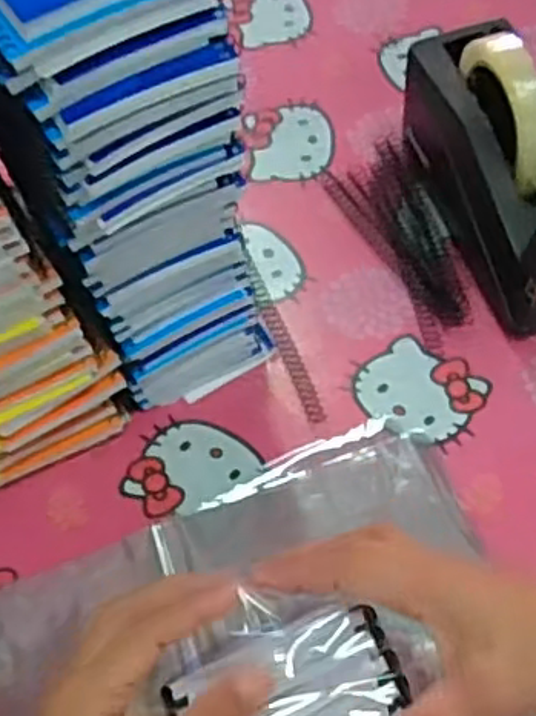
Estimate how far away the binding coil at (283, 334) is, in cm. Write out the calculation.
Edges: (245, 242), (326, 419)
True size ≈ 13.4 cm
Apparent size = sqrt((326 - 245)^2 + (419 - 242)^2) = 195 px
Focal length ≈ 860 px
Distance from the camera = focal length * true size / apparent size = 860 * 13.4 / 195 = 59.1 cm
